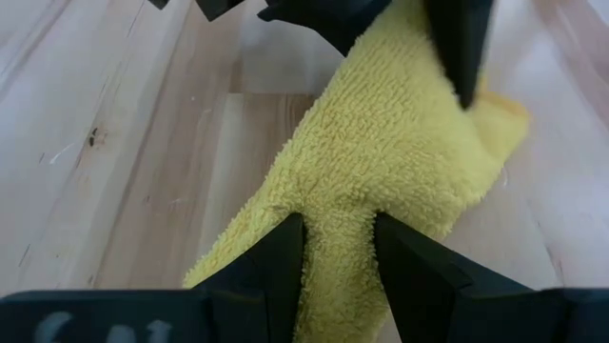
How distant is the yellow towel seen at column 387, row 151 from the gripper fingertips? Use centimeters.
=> Distance from the claw tips to the yellow towel is estimated at 3.3 centimeters.
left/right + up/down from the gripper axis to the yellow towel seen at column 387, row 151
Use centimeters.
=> In the gripper's frame, pointing the fingers straight at the yellow towel seen at column 387, row 151 calls for a shift of 1.9 centimeters to the right and 2.5 centimeters up.
